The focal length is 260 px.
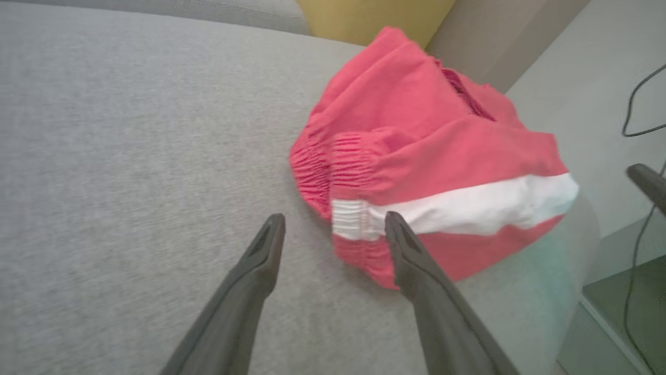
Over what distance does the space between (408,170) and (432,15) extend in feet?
2.235

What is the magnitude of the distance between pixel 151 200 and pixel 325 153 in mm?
91

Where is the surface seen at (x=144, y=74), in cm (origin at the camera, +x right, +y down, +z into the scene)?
(-13.3, -8.8, 17.5)

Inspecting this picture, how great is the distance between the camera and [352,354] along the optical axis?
0.411ft

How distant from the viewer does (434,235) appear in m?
0.129

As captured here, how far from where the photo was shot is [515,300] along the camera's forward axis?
0.204 m

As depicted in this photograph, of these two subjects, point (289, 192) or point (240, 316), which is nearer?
point (240, 316)

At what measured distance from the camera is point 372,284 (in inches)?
5.93

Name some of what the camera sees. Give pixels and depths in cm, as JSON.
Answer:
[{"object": "garment", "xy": [432, 161], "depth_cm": 12.9}]

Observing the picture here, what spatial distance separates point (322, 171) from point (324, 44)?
0.290 m

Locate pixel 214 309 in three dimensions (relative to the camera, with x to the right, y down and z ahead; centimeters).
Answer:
(-3.0, 2.8, 6.4)

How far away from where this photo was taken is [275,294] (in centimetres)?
12.4

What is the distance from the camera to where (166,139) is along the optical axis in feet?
0.486

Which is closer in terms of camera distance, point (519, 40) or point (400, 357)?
point (400, 357)

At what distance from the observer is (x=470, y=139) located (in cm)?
14.3

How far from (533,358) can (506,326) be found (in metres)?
0.035

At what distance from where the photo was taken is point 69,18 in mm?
189

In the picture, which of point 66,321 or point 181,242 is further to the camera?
point 181,242
